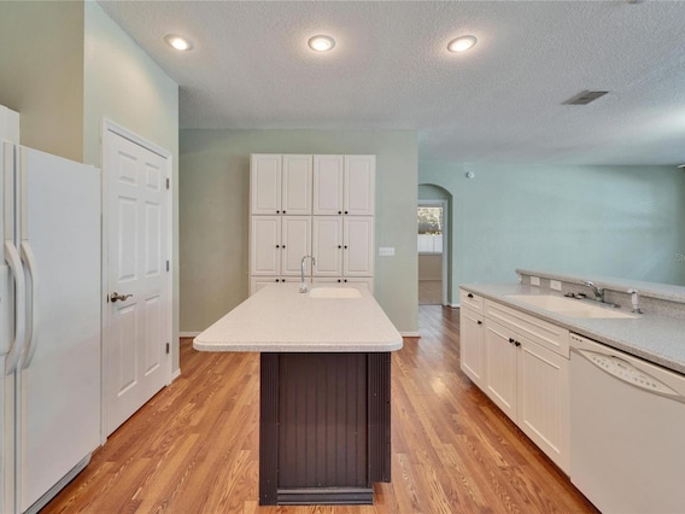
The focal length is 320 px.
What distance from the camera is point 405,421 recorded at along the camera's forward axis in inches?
88.2

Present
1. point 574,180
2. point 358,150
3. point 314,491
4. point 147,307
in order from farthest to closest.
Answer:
point 574,180 > point 358,150 > point 147,307 > point 314,491

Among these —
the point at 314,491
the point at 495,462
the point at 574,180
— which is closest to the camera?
the point at 314,491

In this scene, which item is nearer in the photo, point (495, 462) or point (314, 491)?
point (314, 491)

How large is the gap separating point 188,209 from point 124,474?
10.3 ft

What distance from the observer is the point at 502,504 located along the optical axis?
1.53m

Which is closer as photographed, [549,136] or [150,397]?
[150,397]

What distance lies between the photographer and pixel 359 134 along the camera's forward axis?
13.6 ft

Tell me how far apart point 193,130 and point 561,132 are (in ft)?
16.1

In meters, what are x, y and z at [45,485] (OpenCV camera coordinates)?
(-1.33, 1.02, 1.38)

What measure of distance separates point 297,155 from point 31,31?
2392 mm

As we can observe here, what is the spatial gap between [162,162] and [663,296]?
3469 millimetres

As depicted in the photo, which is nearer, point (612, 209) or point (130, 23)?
point (130, 23)

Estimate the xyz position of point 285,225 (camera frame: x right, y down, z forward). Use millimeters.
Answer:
(-693, -383, 3778)

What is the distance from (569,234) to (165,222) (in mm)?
7094

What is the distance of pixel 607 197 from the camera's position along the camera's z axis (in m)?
6.40

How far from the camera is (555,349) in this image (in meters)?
1.68

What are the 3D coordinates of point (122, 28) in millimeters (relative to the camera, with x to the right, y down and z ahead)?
(-1501, -1555, 2111)

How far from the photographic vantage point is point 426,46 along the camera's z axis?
7.72 feet

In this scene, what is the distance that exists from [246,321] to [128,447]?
52.8 inches

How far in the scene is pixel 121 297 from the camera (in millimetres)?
2051

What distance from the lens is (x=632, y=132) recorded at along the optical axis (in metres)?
4.38

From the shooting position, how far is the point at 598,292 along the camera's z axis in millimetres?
2165
